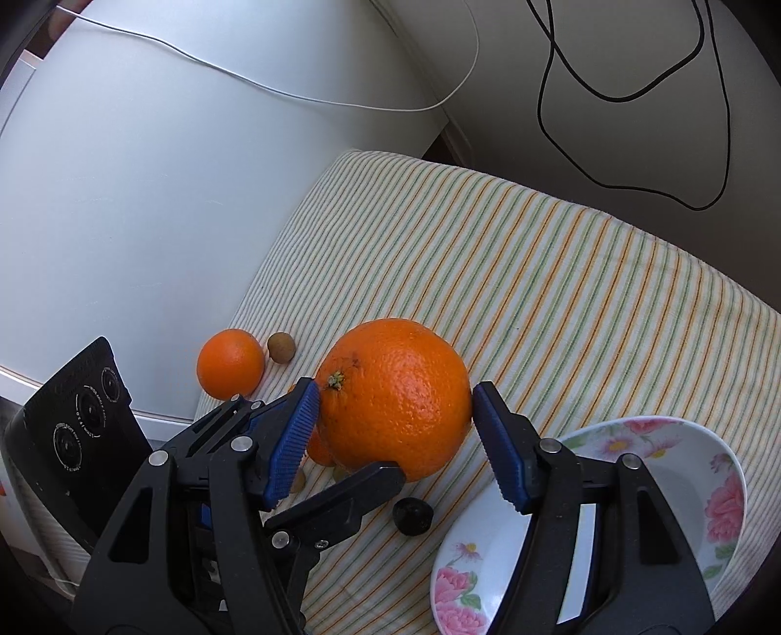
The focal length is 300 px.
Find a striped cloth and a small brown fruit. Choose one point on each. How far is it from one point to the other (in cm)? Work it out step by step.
Striped cloth: at (562, 274), depth ≈ 15.7 cm
Small brown fruit: at (281, 347), depth ≈ 24.3 cm
Gap across the image ≈ 20.3 cm
Depth gap = 24.3 - 15.7 = 8.6 cm
Total distance = √(gap across the image² + depth gap²) = √(20.3² + 8.6²) = 22.0 cm
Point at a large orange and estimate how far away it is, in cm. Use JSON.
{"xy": [396, 398], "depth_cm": 10.4}
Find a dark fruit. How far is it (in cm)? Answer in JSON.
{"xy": [413, 517], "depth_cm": 14.1}
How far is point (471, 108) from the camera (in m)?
0.36
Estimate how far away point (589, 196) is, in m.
0.34
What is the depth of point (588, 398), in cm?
12.9
